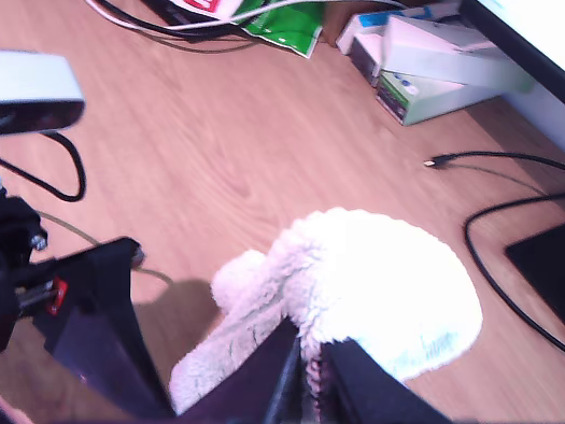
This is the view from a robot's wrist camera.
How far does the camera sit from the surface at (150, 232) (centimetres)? 36.8 cm.
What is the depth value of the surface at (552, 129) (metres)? Roughly 0.490 m.
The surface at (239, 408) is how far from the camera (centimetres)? I'd say 8.1 cm.
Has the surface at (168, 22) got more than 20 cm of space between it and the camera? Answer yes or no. yes
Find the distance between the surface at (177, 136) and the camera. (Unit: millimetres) Maybe 437 mm.
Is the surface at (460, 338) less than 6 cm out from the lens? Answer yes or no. no
